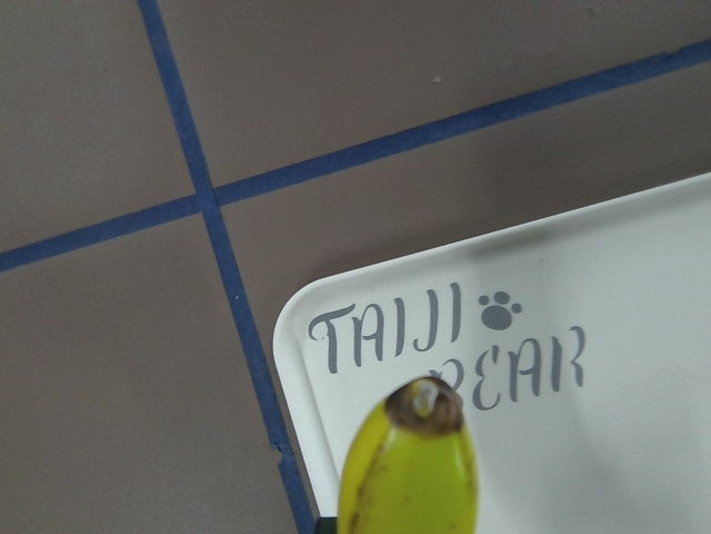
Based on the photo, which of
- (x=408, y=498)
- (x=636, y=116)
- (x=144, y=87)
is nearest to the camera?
(x=408, y=498)

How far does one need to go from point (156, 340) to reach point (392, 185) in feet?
0.473

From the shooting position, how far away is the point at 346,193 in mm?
252

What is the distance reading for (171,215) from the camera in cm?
26.1

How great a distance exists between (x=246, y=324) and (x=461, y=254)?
0.368ft

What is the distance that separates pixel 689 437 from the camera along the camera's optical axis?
0.795 ft

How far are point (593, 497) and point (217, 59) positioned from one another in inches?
11.05

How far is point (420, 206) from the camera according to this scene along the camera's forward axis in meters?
0.249

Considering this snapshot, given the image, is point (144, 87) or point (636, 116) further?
point (144, 87)

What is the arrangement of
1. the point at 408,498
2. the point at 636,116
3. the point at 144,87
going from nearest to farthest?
the point at 408,498 → the point at 636,116 → the point at 144,87

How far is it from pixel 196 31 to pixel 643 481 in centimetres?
30.7

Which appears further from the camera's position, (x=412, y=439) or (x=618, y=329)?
(x=618, y=329)

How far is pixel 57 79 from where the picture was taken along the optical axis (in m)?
0.263

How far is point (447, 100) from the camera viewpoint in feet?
0.805

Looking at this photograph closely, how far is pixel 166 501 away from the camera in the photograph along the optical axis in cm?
27.1

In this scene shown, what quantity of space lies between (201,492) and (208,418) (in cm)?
3.9

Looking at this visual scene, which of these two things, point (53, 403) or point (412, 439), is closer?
point (412, 439)

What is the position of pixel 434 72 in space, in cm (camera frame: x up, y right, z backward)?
(9.3, 3.7, -24.5)

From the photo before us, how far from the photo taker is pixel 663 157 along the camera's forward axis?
0.237m

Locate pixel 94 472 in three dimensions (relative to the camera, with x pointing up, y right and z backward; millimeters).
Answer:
(-107, -138, -273)

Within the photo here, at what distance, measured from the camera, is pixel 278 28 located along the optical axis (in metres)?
0.251

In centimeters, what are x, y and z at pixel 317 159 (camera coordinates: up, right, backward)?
(5.4, -1.9, -25.3)

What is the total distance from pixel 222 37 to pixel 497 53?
133 mm
